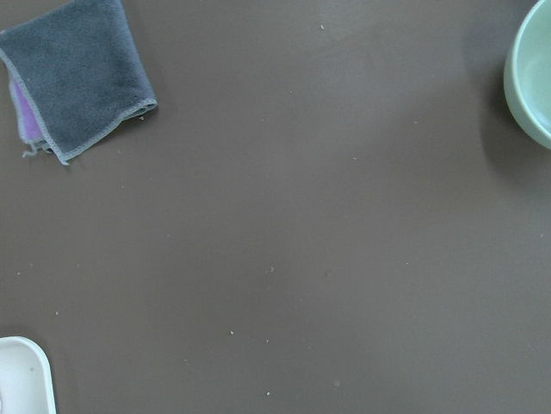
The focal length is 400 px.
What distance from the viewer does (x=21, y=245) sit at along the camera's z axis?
0.373 m

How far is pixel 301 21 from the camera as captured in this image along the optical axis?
35.2 cm

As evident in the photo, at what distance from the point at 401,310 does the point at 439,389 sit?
0.072 m

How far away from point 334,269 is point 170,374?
0.173 metres

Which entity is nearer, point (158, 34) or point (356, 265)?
point (356, 265)

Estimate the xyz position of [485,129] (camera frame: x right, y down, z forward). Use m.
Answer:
(0.175, -0.063, 0.333)

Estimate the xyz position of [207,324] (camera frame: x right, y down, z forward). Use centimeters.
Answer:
(-6.1, 10.5, 35.3)

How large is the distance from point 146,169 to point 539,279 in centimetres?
34.9

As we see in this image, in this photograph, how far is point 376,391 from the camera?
13.21 inches

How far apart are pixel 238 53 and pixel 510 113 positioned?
0.238 meters

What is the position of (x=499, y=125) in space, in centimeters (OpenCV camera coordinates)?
(18.6, -6.7, 33.2)

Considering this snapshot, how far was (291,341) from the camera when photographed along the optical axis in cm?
34.4

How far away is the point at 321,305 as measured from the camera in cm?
34.3

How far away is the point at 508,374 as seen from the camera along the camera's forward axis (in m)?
0.325

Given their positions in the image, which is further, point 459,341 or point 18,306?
point 18,306

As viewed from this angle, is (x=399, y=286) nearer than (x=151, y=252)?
Yes

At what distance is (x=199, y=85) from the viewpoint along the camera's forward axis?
36.0 cm

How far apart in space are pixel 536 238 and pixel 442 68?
161 millimetres

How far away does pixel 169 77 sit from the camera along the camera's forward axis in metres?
0.363

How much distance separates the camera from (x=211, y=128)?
1.173 ft

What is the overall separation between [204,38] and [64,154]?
16.6cm
